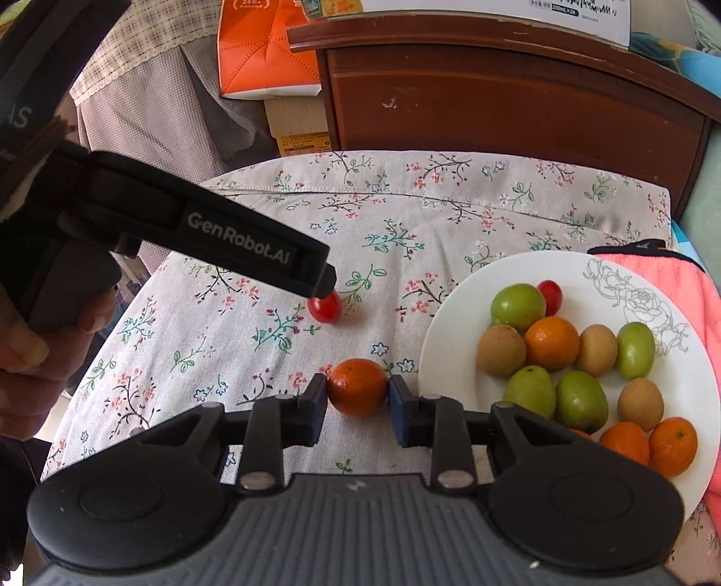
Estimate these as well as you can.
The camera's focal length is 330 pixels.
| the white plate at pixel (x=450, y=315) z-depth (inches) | 7.4 |
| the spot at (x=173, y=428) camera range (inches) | 2.8 |
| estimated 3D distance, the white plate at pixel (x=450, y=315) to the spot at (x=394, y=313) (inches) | 1.5 |
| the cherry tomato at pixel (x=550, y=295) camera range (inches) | 7.0 |
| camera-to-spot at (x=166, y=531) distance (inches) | 1.5 |
